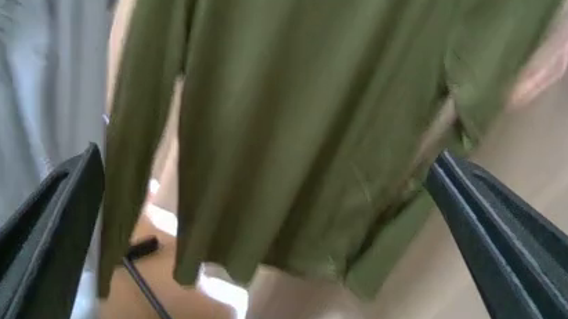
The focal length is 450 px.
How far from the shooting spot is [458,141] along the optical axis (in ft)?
1.90

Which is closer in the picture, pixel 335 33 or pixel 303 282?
pixel 335 33

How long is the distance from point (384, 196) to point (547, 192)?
0.20 meters

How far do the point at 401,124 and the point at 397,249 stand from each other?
19.0 cm

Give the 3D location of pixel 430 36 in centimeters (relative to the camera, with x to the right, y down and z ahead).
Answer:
(16.6, -14.0, 54.1)

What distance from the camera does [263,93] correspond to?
1.894 feet

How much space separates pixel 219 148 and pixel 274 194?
105mm

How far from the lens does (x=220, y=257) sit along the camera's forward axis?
72.3 cm

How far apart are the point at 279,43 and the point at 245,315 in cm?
71.5

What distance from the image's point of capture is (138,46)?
20.00 inches

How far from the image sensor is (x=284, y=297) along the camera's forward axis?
964mm

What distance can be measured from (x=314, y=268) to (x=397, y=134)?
24.4cm

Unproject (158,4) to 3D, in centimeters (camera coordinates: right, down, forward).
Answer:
(-13.8, -17.0, 48.9)

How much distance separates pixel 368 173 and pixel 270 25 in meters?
0.23

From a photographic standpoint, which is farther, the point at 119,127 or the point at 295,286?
the point at 295,286

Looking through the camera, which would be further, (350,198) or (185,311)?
(185,311)

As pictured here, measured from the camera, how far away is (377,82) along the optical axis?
56.7 cm

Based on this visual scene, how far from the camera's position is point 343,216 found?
64.7cm

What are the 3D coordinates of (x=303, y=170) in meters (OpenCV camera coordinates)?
(0.025, 0.016, 0.614)

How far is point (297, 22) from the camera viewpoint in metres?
0.53

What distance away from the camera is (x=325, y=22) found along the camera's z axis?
531 mm
